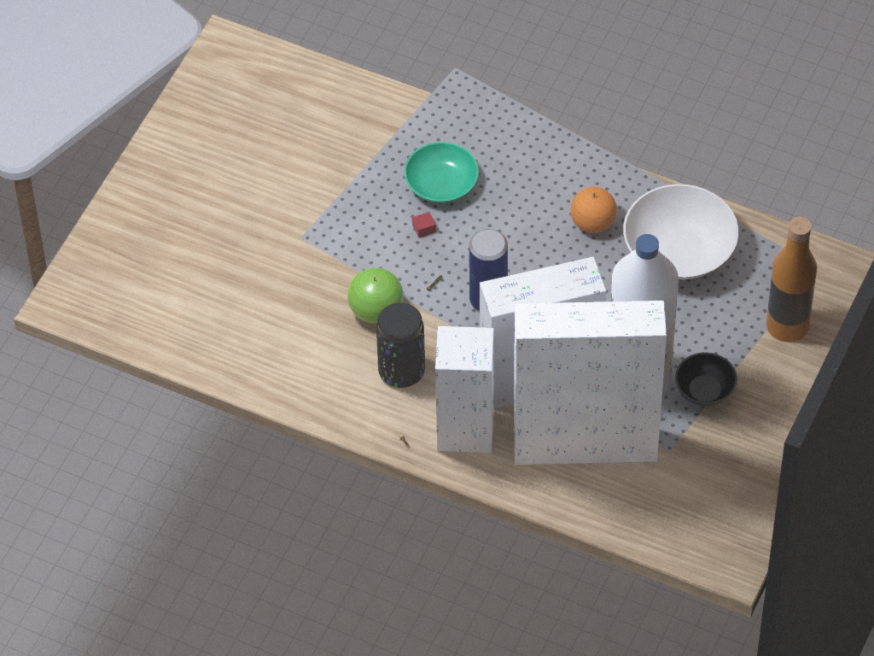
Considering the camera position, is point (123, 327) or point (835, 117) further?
point (835, 117)

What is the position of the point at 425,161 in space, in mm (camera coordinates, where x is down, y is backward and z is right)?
(-238, -4978, -17)

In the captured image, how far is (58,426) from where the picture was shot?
5871 millimetres

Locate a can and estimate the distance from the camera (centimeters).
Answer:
(486, 260), 473.0 centimeters

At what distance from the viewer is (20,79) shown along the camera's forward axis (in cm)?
571.0

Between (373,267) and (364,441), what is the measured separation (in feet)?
0.84

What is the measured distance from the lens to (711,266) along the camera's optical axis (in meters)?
4.86

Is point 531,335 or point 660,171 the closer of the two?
point 531,335

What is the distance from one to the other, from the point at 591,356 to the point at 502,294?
172 millimetres

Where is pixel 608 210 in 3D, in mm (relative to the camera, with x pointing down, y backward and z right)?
(-165, -4873, 240)

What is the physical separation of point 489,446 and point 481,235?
29.2cm

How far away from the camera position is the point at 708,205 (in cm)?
490.0

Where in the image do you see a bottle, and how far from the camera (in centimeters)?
(792, 285), 469.3 centimeters

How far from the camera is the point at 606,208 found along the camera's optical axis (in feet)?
15.98

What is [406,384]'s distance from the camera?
4.76m

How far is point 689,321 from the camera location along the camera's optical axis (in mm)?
4825

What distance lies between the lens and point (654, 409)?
4589 mm

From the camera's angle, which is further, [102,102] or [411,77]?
[411,77]

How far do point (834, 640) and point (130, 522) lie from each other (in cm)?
124.5
